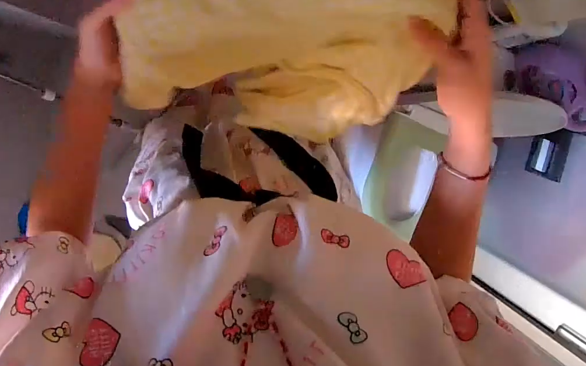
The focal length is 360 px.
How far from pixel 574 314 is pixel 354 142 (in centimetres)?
124.0

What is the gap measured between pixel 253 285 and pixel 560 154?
4.168 ft

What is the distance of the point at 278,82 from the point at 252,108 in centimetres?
5.8

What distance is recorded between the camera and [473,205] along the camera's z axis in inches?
12.09

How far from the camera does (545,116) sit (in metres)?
0.778

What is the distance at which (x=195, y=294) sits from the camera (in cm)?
21.8

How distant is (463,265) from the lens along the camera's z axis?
33.9 centimetres

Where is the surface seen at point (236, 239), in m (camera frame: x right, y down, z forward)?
(-0.039, 0.040, 0.248)

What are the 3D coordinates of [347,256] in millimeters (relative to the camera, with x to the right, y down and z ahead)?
(39, 52, 249)

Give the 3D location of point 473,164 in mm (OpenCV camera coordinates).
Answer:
(156, -13, 280)

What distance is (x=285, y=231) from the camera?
11.27 inches

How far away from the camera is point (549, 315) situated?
1.209m

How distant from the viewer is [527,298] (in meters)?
1.377

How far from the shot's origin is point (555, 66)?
0.709 metres

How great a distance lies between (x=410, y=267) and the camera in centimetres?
24.7
